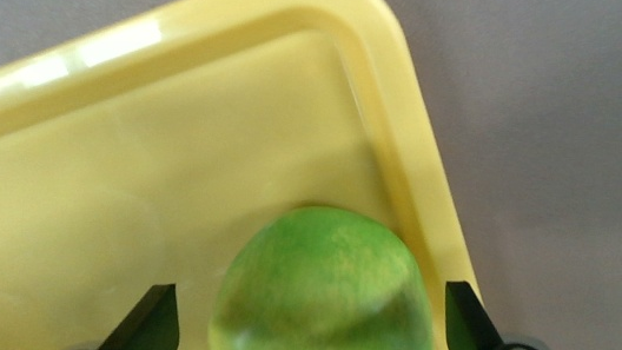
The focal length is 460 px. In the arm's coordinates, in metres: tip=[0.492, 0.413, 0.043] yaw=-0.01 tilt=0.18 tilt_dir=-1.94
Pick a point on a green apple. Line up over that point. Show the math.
Green apple: at (322, 308)
Where the gripper would land: (312, 291)
Offset right in the image: about 0.006 m
Offset up in the image: about 0.010 m (measured parallel to the ground, though from here the point appears below the landing spot)
Image right, in the arm's axes = (cos(yaw), sin(yaw)) = (cos(-0.01), sin(-0.01)) = (1.000, -0.010)
Image up, in the arm's axes = (-sin(yaw), cos(yaw)) = (0.010, 1.000)
Move = offset right * image right + offset up * image up = 0.006 * (1.000, -0.010) + 0.010 * (0.010, 1.000) = (0.006, 0.010) m
Goal = tip + move = (0.492, 0.413) + (0.006, 0.010) = (0.498, 0.423) m
Distance to move = sqrt(0.006^2 + 0.010^2) = 0.012 m
Already lined up (within 0.02 m)? 0.012 < 0.02, so yes
